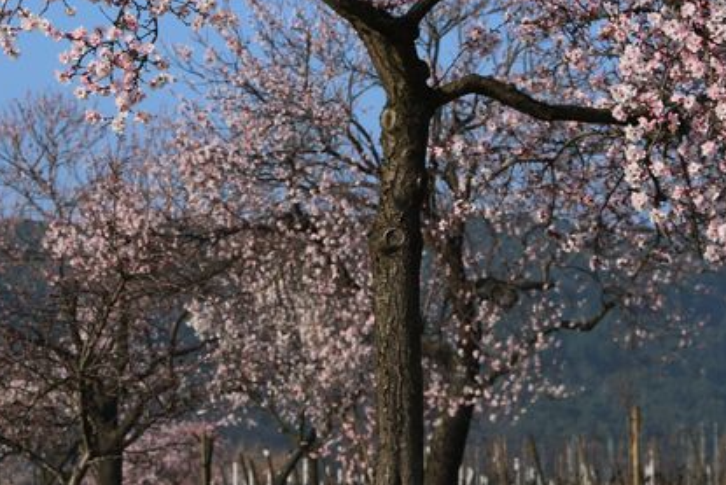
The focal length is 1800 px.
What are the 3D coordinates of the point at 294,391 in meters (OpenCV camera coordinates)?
(-1.51, 3.29, 40.26)

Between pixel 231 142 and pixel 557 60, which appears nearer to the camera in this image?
pixel 557 60

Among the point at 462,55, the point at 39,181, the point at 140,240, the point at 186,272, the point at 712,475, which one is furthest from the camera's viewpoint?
the point at 39,181

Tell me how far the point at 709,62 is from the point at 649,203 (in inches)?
64.2

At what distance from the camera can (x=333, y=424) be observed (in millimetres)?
40134

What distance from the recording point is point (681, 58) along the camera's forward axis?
12.8m

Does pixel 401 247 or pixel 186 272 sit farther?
pixel 186 272

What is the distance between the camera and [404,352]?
42.3 ft

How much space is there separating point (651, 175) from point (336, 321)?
25.5m

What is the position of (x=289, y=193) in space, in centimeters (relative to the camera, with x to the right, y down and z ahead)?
(-133, -89, 3258)

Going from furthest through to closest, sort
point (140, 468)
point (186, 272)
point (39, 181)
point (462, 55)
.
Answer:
1. point (140, 468)
2. point (39, 181)
3. point (462, 55)
4. point (186, 272)

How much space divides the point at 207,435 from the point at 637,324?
51.7 feet

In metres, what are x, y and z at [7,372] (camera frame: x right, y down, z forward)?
(-4.07, 1.48, 20.85)

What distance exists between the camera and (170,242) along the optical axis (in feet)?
86.2

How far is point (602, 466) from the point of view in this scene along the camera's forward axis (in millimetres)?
49862

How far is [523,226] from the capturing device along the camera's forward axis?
33467 millimetres

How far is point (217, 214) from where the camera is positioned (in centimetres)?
3185

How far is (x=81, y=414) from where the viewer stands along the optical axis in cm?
1503

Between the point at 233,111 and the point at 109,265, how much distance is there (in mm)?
16709

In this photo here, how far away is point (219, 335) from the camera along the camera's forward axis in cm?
4220

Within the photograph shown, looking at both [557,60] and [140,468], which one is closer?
[557,60]

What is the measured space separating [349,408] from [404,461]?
26.8 m

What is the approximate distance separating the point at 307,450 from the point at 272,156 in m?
9.44
